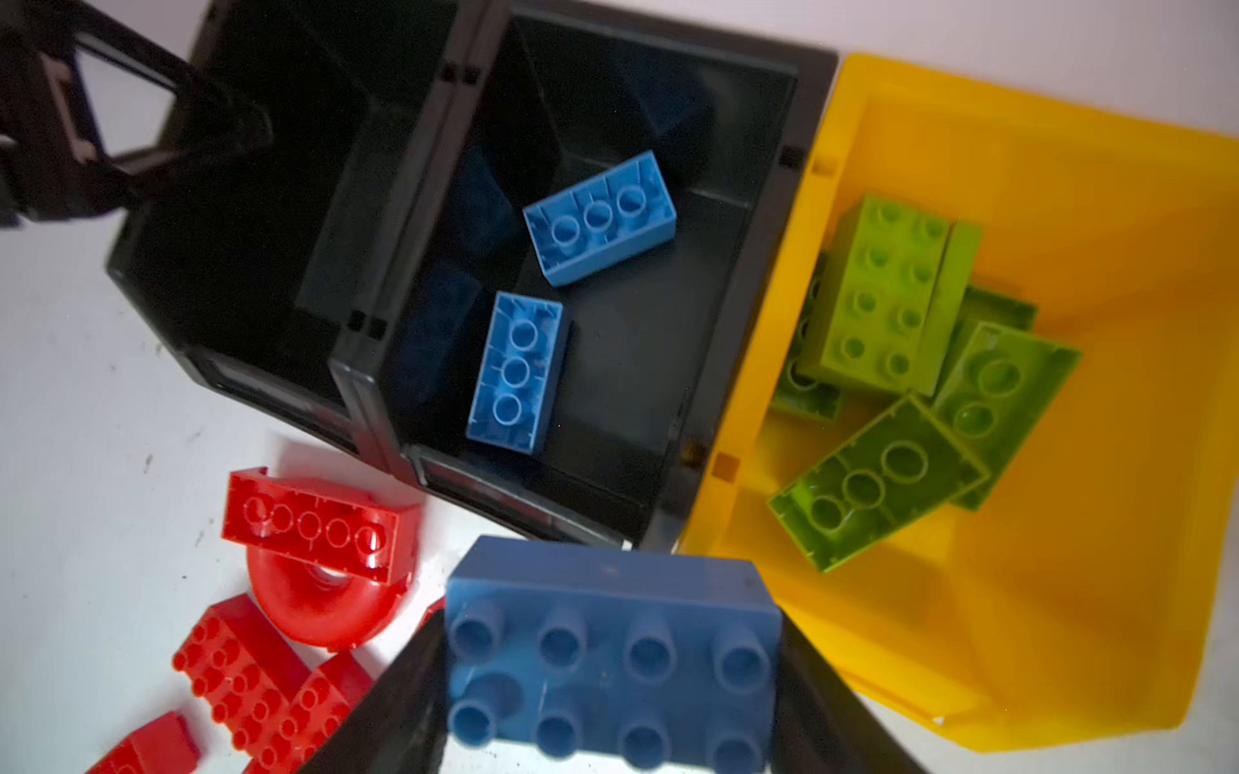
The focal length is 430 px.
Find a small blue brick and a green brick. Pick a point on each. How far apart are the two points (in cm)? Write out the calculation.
Small blue brick: pixel (608, 218), depth ≈ 19.2 cm
Green brick: pixel (901, 466), depth ≈ 14.9 cm
Offset in the image plane ≈ 13.9 cm
Depth offset = 19.2 − 14.9 = 4.3 cm
Total distance = √(offset in the image plane² + depth offset²) = √(13.9² + 4.3²) = 14.5 cm
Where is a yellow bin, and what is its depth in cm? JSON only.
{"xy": [1017, 622], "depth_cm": 14.2}
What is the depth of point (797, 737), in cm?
7.2
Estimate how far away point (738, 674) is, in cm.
7.6
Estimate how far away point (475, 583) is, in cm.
7.8
